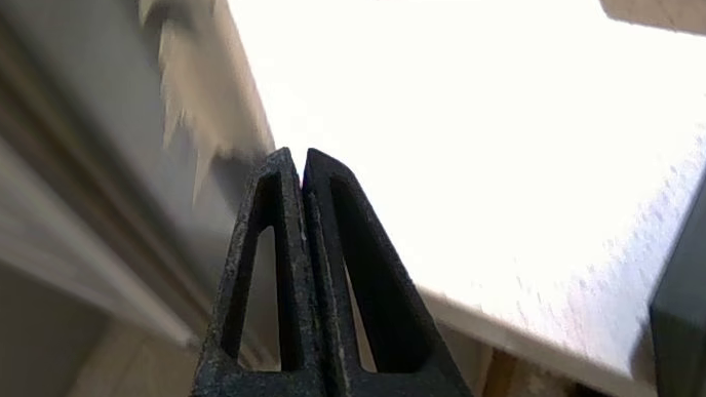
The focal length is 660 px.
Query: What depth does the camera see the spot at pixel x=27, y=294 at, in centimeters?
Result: 95.5
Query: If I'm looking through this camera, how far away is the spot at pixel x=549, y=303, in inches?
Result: 14.8
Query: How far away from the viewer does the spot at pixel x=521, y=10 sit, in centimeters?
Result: 46.9
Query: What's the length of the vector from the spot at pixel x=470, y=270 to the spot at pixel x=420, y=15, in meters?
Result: 0.189
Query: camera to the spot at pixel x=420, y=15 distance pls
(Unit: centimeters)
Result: 47.3
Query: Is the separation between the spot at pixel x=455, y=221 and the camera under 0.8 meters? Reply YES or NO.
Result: YES.
